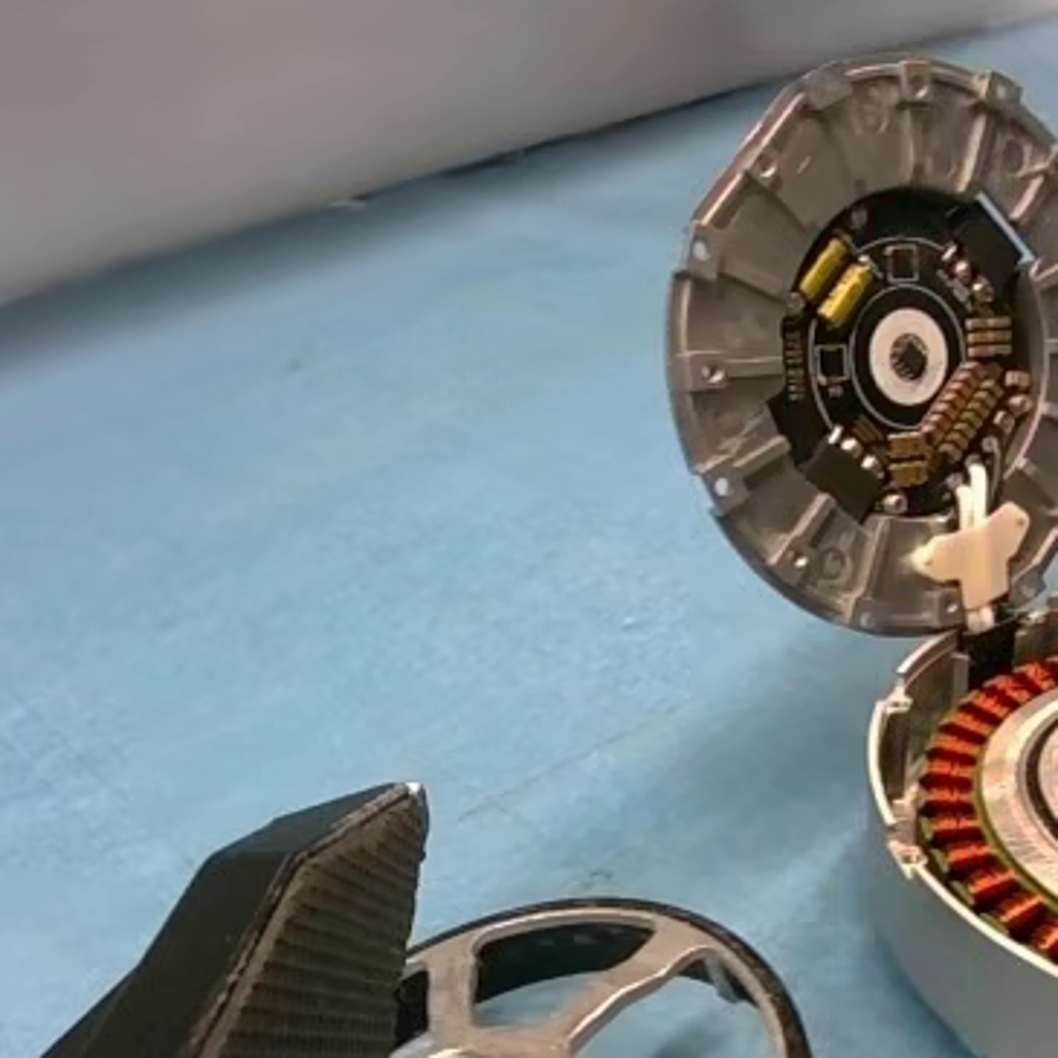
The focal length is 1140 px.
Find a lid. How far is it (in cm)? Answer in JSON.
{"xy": [905, 337], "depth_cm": 19.0}
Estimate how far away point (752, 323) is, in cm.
17.2
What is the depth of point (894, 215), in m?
0.186
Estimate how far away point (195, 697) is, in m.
0.252
